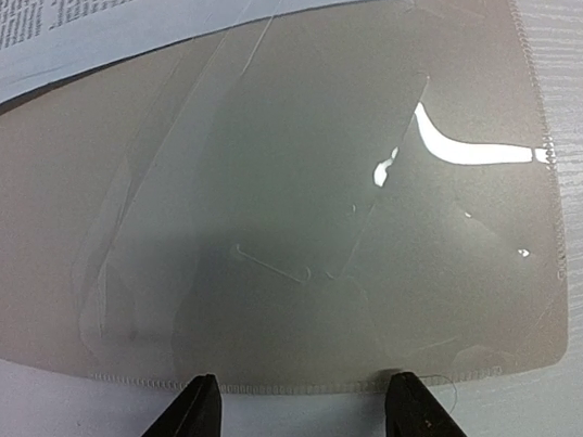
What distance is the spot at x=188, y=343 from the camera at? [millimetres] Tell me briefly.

The spot at x=188, y=343 appears at a camera distance of 106mm.

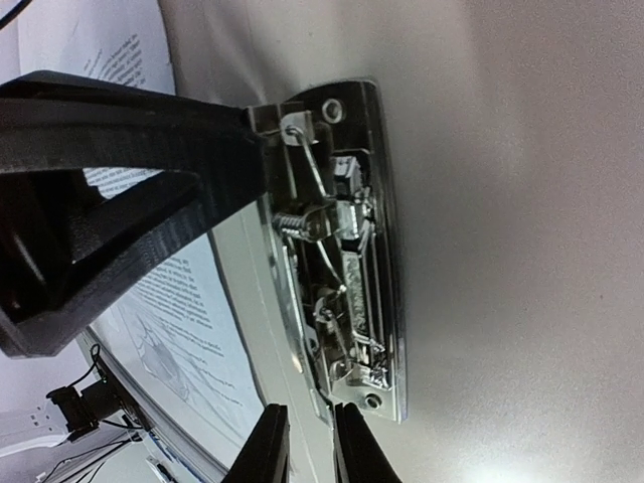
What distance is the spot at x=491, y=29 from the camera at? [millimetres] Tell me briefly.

The spot at x=491, y=29 appears at a camera distance of 48mm.

